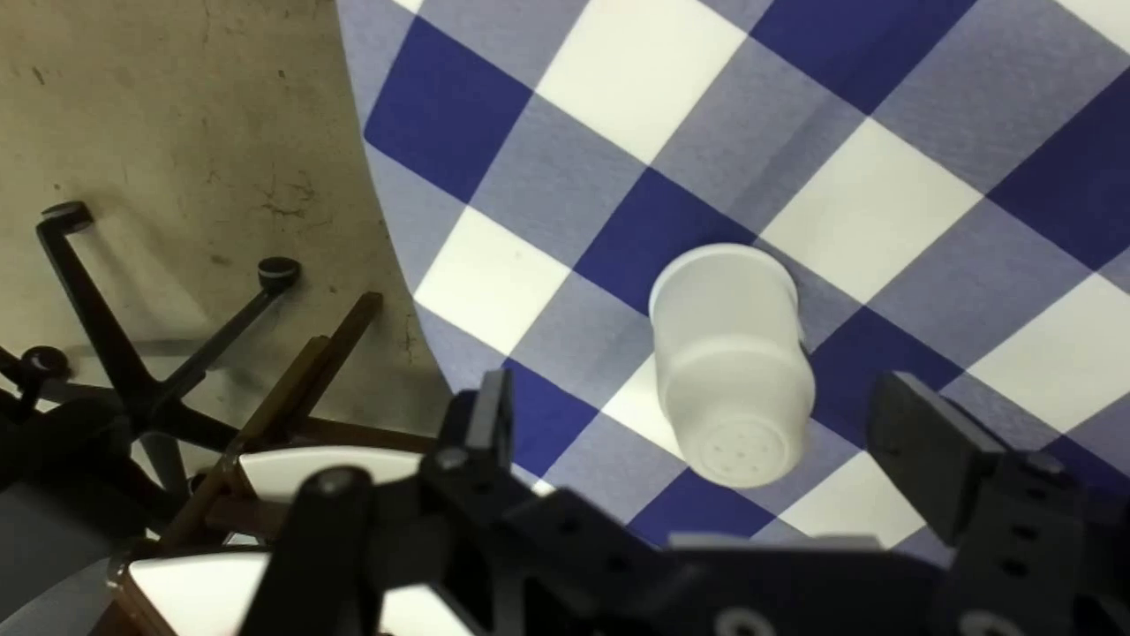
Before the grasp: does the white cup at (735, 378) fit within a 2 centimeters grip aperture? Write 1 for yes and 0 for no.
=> 0
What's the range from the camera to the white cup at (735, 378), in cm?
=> The estimated depth of the white cup at (735, 378) from the camera is 15.8 centimeters.
